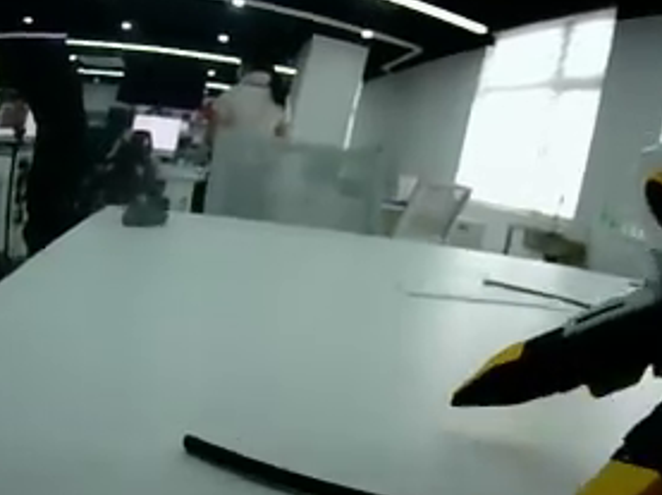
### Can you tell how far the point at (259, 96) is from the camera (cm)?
About 303.8 cm from the camera.

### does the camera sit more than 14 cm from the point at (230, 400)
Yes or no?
yes

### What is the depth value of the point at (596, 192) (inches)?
Roughly 128.3 in from the viewpoint.

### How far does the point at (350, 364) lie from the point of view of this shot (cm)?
About 34.9 cm.

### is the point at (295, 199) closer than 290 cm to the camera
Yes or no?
yes

